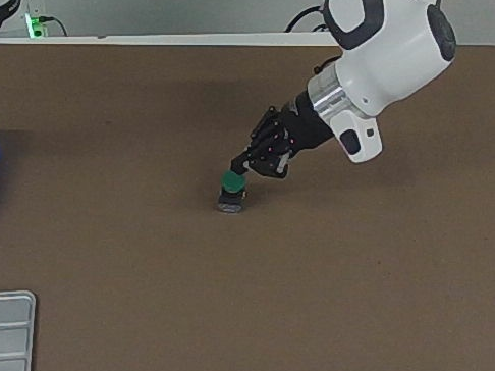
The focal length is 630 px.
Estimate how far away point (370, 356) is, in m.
0.888
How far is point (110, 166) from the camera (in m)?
1.072
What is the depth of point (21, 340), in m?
0.890
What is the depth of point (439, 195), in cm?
104.2
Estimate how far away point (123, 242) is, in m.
0.987
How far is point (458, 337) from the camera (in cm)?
90.0
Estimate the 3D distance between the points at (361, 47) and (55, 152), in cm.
55.7
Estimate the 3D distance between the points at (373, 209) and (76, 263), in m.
0.486
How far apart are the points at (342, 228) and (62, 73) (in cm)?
59.4
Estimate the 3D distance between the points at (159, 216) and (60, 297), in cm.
20.1
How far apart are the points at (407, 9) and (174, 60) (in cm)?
56.3
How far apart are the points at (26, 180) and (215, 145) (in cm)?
32.8
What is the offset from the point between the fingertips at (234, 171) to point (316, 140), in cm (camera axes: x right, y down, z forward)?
10.0, -4.3, -11.0
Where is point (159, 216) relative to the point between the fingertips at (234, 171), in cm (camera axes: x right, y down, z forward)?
-11.7, 7.3, 7.1
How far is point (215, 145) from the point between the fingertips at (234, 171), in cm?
16.6
